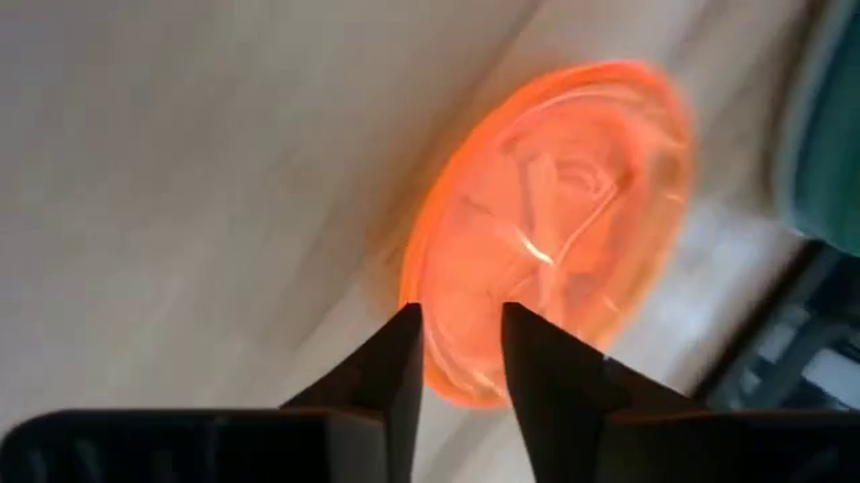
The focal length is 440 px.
Laterally, the orange plate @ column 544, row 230 lies away from the gripper tips by 4.0 centimeters right.
Looking through the camera, the orange plate is about 18.7 centimeters away.
